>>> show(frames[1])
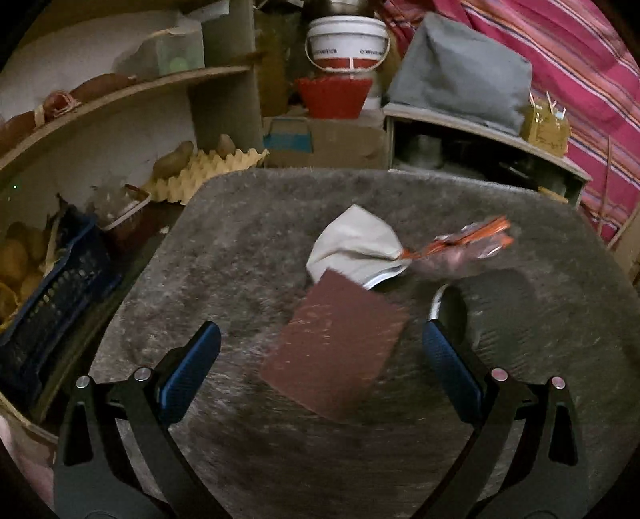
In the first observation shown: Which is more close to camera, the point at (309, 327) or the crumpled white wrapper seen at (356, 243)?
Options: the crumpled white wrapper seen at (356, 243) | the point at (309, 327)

the point at (309, 327)

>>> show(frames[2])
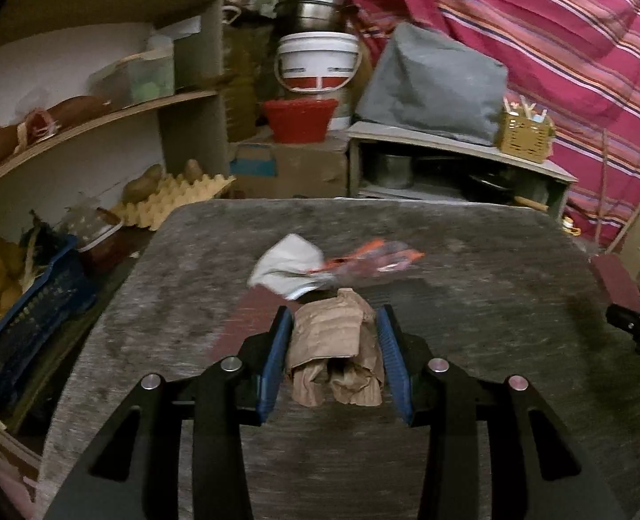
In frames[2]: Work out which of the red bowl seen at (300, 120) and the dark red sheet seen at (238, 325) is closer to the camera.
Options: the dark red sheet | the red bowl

the dark red sheet

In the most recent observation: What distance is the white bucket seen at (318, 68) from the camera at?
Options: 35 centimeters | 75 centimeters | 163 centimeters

75 centimeters

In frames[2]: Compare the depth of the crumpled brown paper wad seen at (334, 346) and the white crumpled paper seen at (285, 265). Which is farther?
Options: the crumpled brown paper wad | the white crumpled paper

the white crumpled paper

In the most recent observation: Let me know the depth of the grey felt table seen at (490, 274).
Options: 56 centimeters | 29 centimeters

29 centimeters

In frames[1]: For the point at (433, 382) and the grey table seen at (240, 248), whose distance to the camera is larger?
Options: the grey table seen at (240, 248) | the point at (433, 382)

the grey table seen at (240, 248)

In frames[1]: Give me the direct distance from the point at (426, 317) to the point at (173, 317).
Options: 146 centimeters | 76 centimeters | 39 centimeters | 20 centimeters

20 centimeters

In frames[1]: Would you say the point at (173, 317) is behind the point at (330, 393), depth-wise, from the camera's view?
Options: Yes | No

Yes

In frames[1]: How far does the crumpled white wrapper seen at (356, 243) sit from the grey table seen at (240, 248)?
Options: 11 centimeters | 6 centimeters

11 centimeters

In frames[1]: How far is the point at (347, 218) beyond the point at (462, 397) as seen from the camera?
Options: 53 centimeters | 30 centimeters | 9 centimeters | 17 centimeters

17 centimeters

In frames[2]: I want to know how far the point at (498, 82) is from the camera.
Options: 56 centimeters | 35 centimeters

56 centimeters

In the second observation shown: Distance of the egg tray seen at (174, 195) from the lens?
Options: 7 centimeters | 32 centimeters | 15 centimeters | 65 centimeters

65 centimeters

